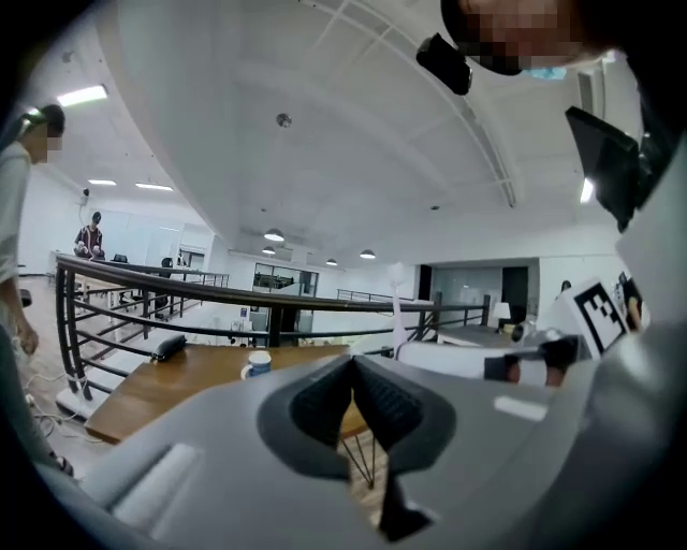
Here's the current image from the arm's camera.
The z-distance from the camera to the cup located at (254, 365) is 0.44 m.
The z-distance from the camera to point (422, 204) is 3.47 m.
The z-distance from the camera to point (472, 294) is 4.28 m.
